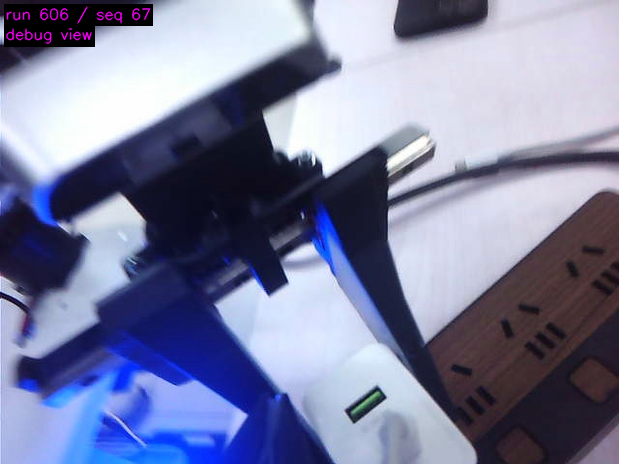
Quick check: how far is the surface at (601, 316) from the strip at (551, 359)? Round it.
About 0.03 meters.
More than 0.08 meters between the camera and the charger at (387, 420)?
Yep.
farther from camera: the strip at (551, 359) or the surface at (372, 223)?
That would be the strip at (551, 359).
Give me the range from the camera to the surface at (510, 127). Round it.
About 0.31 meters from the camera.
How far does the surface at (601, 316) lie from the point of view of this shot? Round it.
I'd estimate 0.20 meters.
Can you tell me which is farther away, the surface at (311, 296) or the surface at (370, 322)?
My answer is the surface at (311, 296).
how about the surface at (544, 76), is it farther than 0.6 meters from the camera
Nope.
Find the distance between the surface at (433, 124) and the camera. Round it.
Looks like 0.34 meters.
